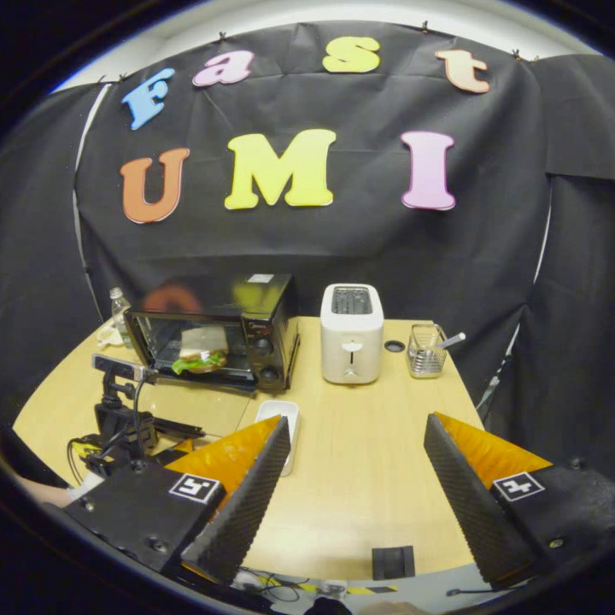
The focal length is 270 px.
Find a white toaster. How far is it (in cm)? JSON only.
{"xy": [353, 319], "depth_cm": 50.0}
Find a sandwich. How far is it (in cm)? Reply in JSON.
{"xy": [204, 348], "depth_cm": 51.2}
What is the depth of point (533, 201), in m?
0.665
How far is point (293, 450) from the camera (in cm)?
39.1
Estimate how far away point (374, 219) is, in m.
0.763
